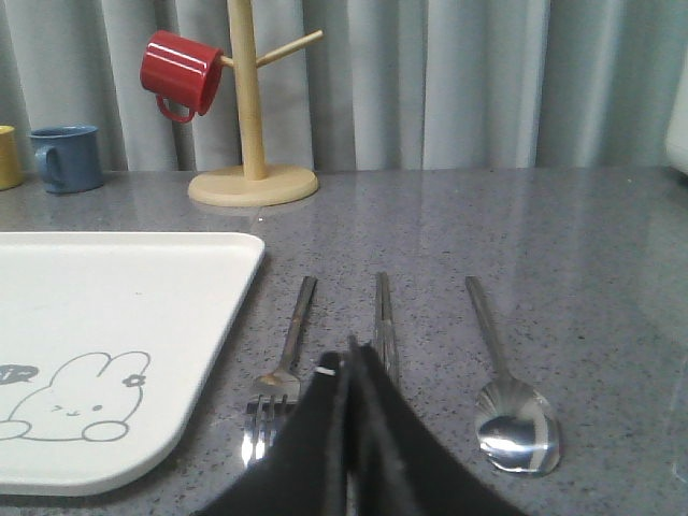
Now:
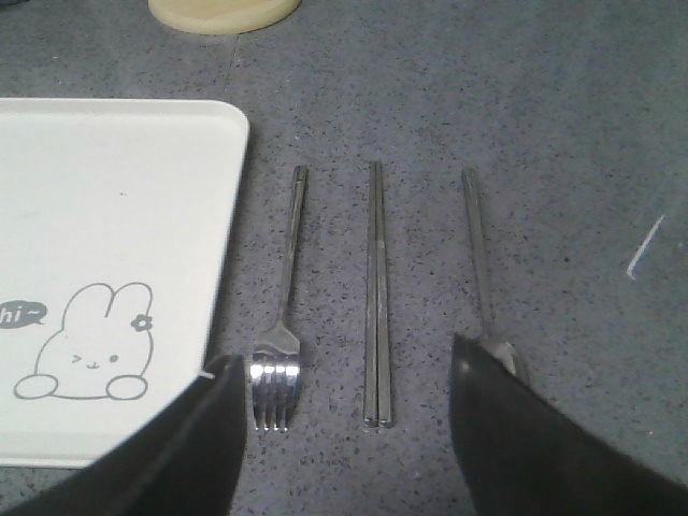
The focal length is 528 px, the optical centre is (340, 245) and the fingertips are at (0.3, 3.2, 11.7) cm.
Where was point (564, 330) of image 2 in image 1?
[590, 389]
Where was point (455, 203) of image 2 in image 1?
[460, 299]
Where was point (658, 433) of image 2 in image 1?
out of view
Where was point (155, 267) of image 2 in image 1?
[157, 341]
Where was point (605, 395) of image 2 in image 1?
[651, 442]
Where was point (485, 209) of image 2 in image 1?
[491, 303]
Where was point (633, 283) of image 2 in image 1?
[656, 354]
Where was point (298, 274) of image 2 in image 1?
[303, 347]
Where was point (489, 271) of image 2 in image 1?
[501, 345]
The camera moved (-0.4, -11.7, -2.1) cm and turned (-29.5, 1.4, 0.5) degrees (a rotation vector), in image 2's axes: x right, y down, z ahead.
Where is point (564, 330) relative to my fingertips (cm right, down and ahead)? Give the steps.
In image 1: (590, 389)
Lens distortion: small
Corrected for the turn = (590, 389) rotated by (29.5, -1.4, -0.5) degrees = (573, 109)
Parallax in y = 109 - 330 = -221 px
Pixels from centre = 109 - 245 = -136 px
Depth = (focal length × move down - pixels from centre × move ahead) / parallax = (528 × (-11.7) - (-136) × (-2.1)) / (-221) = (-6177.6 - 285.6) / (-221) = -6463.2 / (-221) = 29.2 cm
Right of the camera = (x - centre x) × depth / focal length = (564 - 340) × 29.2 / 528 = 12.4 cm
Down from the camera = (y - centre y) × depth / focal length = (330 - 245) × 29.2 / 528 = 4.7 cm
Offset = (right, down, depth) - fingertips = (12.4, 4.7, 29.2) - (0.3, 3.2, 11.7) = (12.1, 1.5, 17.5) cm
If I closed now, would that point be between the fingertips? no
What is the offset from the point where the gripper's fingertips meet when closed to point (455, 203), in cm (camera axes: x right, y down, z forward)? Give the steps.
In image 1: (460, 299)
Lens distortion: small
Corrected for the turn = (460, 299) rotated by (29.5, -1.4, -0.5) degrees = (455, 13)
Parallax in y = 13 - 203 = -190 px
Pixels from centre = 13 - 245 = -232 px
Depth = (focal length × move down - pixels from centre × move ahead) / parallax = (528 × (-11.7) - (-232) × (-2.1)) / (-190) = (-6177.6 - 487.2) / (-190) = -6664.8 / (-190) = 35.1 cm
Right of the camera = (x - centre x) × depth / focal length = (455 - 340) × 35.1 / 528 = 7.6 cm
Down from the camera = (y - centre y) × depth / focal length = (203 - 245) × 35.1 / 528 = -2.8 cm
Offset = (right, down, depth) - fingertips = (7.6, -2.8, 35.1) - (0.3, 3.2, 11.7) = (7.3, -6.0, 23.4) cm
If I closed now, would that point be between the fingertips? no
